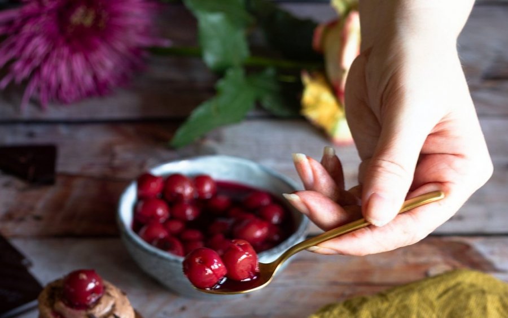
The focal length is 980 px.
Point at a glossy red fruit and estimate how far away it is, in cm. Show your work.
Pixel: (204, 268)
Edges: (185, 256), (222, 279)
Span in the image = √((222 − 185)² + (279 − 256)²) = 44 px
Real span ≈ 2.2 cm
Depth = focal length × real span / span in the image = 980 × 2.2 / 44 = 49.0 cm
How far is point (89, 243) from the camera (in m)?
0.662
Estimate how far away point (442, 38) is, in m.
0.523
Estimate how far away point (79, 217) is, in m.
0.687
